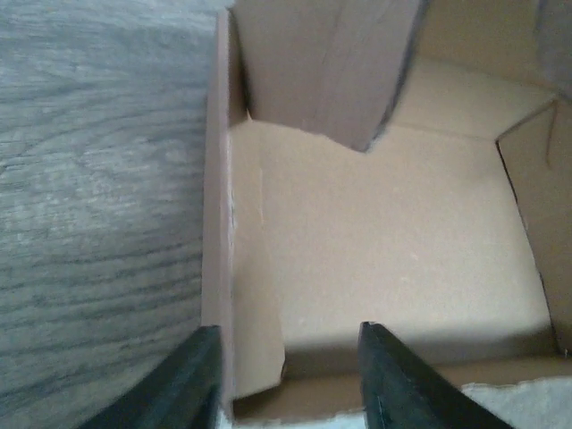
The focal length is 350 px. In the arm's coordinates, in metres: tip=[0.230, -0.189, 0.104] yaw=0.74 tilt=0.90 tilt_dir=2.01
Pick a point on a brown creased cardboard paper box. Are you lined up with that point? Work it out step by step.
Brown creased cardboard paper box: pixel (433, 236)
Where the gripper would land, going straight down: (229, 357)
Error right in the picture ~ 0.142 m
Error up in the picture ~ 0.079 m
Picture right, in the arm's axes = (cos(yaw), sin(yaw)) = (cos(0.74), sin(0.74)) = (0.738, 0.674)
Picture up, in the arm's axes = (-sin(yaw), cos(yaw)) = (-0.674, 0.738)
Move = error right * picture right + error up * picture up = 0.142 * (0.738, 0.674) + 0.079 * (-0.674, 0.738) = (0.052, 0.154) m
New position = tip + move = (0.230, -0.189) + (0.052, 0.154) = (0.282, -0.035) m
Length of the move = sqrt(0.052**2 + 0.154**2) = 0.163 m
Lined up (within 0.02 m)? 0.163 >= 0.02, so no
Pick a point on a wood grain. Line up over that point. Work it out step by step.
Wood grain: pixel (104, 79)
Where the gripper would land, going straight down: (229, 357)
Error right in the picture ~ -0.086 m
Error up in the picture ~ 0.154 m
Picture right, in the arm's axes = (cos(yaw), sin(yaw)) = (cos(0.74), sin(0.74)) = (0.738, 0.674)
Picture up, in the arm's axes = (-sin(yaw), cos(yaw)) = (-0.674, 0.738)
Move = error right * picture right + error up * picture up = -0.086 * (0.738, 0.674) + 0.154 * (-0.674, 0.738) = (-0.167, 0.056) m
New position = tip + move = (0.230, -0.189) + (-0.167, 0.056) = (0.063, -0.133) m
Length of the move = sqrt((-0.167)**2 + 0.056**2) = 0.176 m
Already lined up (within 0.02 m)? 0.176 >= 0.02, so no
